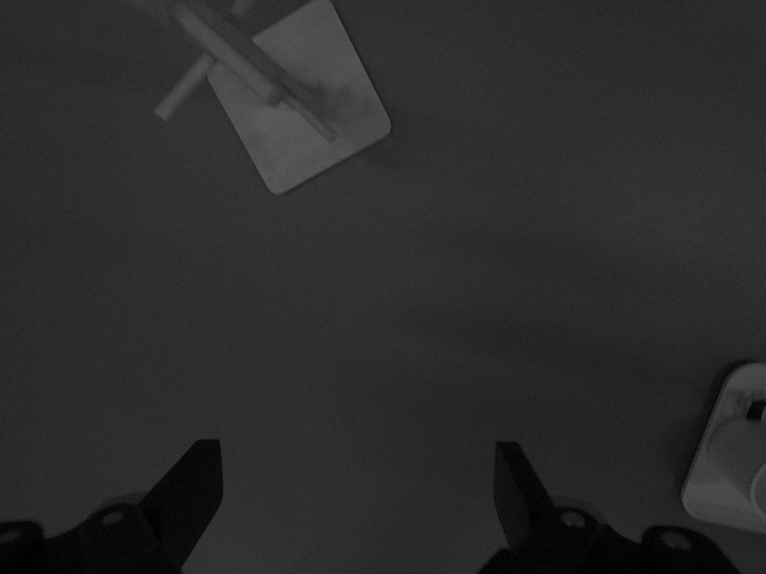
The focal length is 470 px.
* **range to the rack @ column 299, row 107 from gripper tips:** 31.2 cm
